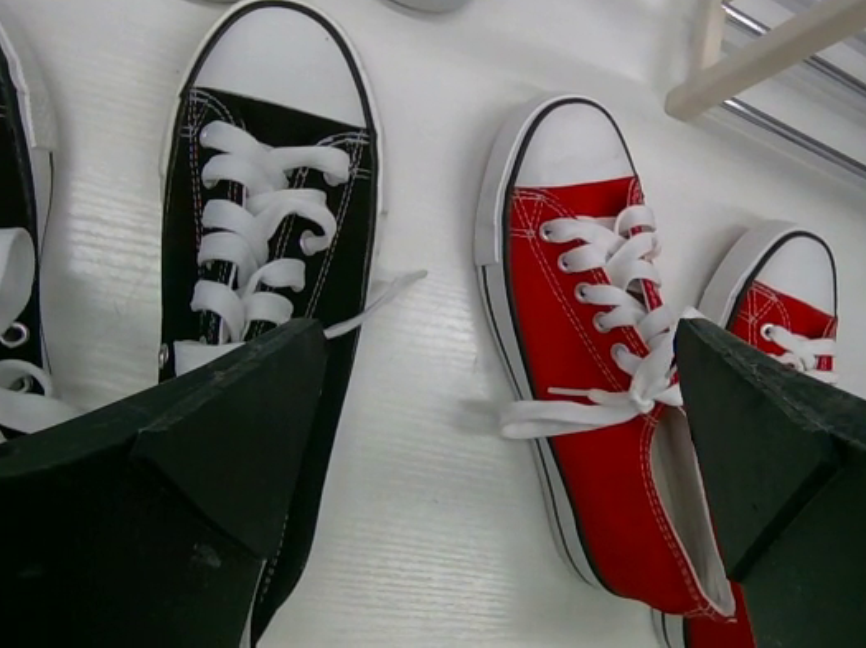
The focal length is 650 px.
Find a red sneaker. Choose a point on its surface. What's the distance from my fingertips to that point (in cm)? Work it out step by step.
Where the fingertips would meet: pixel (498, 332), depth: about 14.9 cm
Red sneaker: pixel (583, 325), depth: about 29.3 cm
Forward = object depth - fingertip depth = 29.3 - 14.9 = 14.4 cm
Right of the fingertips: about 3.3 cm
Down from the fingertips: about 1.3 cm
Total distance = sqrt(forward^2 + right^2 + down^2) = sqrt(14.4^2 + 3.3^2 + 1.3^2) = 14.8 cm
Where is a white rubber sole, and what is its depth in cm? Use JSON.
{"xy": [507, 149], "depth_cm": 30.7}
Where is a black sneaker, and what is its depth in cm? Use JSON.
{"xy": [272, 165], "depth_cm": 23.8}
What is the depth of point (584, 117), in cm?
31.7
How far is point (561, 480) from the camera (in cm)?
30.3
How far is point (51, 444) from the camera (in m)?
0.078
